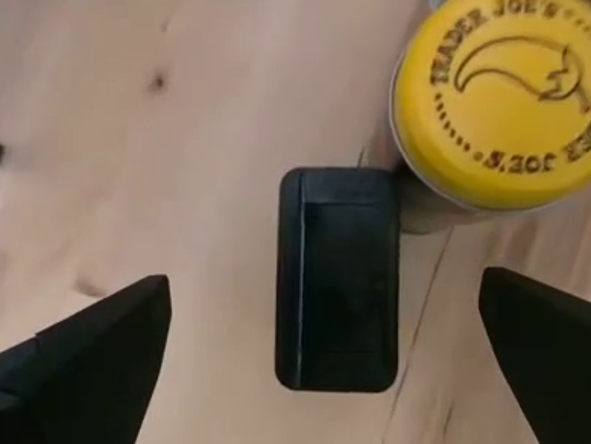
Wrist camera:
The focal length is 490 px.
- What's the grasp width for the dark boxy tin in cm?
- 3.1 cm
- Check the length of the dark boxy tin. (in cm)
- 5.6 cm
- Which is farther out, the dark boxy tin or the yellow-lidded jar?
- the dark boxy tin
